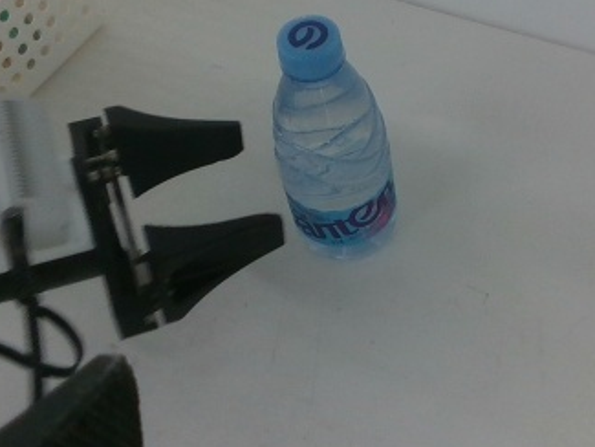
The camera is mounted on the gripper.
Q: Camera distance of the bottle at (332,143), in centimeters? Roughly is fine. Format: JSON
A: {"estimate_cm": 43}
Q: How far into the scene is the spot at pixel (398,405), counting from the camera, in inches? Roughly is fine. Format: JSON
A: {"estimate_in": 18}
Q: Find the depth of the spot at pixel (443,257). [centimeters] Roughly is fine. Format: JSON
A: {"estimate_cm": 52}
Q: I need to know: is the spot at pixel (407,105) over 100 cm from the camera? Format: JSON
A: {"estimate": false}
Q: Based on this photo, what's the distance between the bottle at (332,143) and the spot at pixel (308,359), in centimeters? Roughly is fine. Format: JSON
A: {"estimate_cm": 14}
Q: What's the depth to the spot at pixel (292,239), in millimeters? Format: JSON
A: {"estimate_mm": 540}
